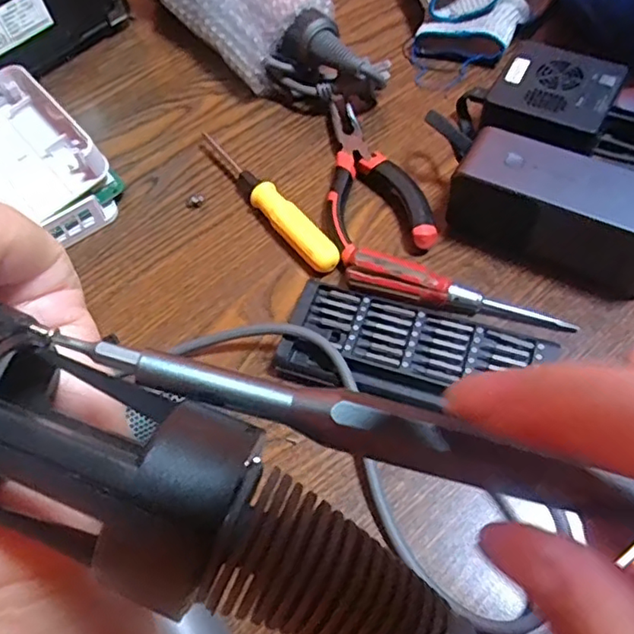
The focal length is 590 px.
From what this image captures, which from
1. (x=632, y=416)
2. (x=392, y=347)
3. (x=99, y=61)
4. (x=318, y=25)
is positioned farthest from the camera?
(x=99, y=61)

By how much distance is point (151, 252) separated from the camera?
1.368 feet

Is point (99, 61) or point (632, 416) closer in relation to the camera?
point (632, 416)

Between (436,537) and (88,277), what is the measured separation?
0.935 ft

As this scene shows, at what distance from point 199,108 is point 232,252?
6.08 inches

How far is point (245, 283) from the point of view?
39.8 centimetres

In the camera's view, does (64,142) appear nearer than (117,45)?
Yes

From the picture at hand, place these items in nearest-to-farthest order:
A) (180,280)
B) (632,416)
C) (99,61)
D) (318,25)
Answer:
(632,416) → (180,280) → (318,25) → (99,61)

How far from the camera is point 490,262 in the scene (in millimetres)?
391

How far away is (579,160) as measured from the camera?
0.358m

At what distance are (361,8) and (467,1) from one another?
0.350 ft

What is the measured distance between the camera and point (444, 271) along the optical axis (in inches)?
15.46

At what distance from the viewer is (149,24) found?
566mm

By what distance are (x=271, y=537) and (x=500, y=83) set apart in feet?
1.300

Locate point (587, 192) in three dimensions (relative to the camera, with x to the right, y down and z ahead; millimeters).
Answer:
(159, -73, 349)

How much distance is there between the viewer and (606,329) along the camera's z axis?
0.360 metres

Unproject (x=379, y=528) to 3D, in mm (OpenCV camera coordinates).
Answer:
(33, 111, 310)

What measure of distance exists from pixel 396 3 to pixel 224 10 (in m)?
0.172

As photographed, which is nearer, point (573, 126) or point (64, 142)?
point (573, 126)

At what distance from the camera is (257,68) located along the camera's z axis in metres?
0.465

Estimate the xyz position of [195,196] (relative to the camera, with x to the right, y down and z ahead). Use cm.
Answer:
(-8.9, -8.8, 43.4)

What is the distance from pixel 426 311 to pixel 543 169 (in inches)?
4.40

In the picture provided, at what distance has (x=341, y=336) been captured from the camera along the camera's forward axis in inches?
14.07
